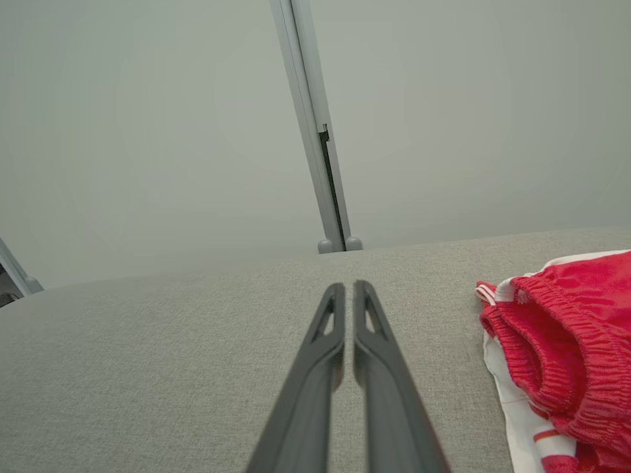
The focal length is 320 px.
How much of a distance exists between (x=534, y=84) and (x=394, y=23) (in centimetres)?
28.1

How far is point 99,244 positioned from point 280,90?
65.0 centimetres

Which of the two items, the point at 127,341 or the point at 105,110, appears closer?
the point at 127,341

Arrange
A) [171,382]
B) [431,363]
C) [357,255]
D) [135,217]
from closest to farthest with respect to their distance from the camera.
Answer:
[431,363]
[171,382]
[357,255]
[135,217]

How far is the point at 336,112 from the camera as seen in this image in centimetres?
65.0

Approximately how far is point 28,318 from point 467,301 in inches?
24.39

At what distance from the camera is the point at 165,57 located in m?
0.66

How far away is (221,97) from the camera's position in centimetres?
67.9

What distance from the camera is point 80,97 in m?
0.72

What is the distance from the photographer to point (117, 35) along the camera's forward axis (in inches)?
25.59

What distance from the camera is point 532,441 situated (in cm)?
16.7

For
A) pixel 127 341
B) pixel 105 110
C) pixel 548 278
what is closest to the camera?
pixel 548 278

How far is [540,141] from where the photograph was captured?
1.946 ft

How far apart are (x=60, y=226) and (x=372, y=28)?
0.91 meters

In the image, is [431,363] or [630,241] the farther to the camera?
[630,241]

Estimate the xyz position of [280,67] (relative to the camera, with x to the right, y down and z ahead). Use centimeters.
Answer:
(-6.7, -33.1, 63.5)

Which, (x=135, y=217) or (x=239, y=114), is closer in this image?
(x=239, y=114)

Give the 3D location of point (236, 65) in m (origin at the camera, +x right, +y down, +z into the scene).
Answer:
(-0.156, -0.338, 0.646)

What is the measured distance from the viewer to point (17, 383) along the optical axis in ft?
1.15

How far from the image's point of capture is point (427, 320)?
274 mm

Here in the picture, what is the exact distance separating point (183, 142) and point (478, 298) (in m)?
0.68

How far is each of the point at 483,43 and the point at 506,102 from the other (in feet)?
0.38

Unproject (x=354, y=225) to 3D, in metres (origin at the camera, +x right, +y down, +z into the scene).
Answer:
(0.092, -0.027, 0.755)
